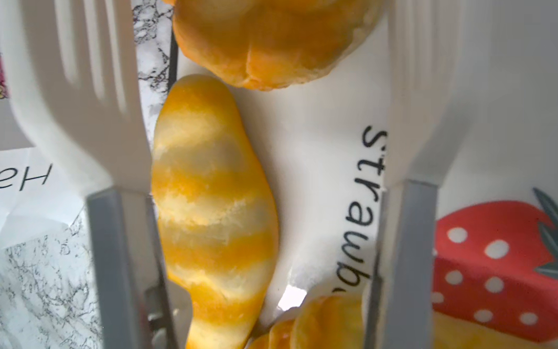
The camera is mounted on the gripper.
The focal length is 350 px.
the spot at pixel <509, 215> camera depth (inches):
4.7
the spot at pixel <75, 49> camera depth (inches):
2.6
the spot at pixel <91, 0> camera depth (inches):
2.8
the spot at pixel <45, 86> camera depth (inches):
2.3
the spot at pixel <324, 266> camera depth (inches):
6.3
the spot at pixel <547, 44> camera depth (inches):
4.2
